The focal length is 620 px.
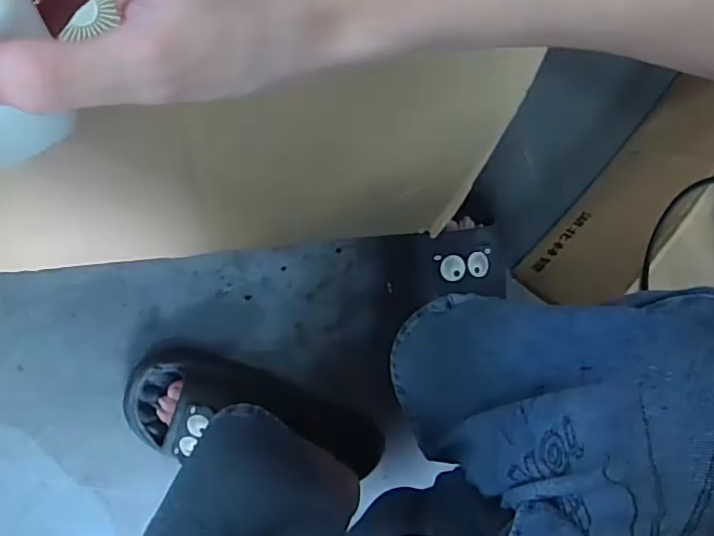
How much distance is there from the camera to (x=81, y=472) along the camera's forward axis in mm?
601

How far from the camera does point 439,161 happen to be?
0.34m

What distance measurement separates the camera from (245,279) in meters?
0.58

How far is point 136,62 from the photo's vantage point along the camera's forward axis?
14.0 cm

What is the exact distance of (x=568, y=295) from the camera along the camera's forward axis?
547mm

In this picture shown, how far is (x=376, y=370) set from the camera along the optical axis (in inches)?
24.33

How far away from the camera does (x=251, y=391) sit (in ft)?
1.99

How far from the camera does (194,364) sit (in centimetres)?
58.5

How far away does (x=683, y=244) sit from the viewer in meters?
0.47
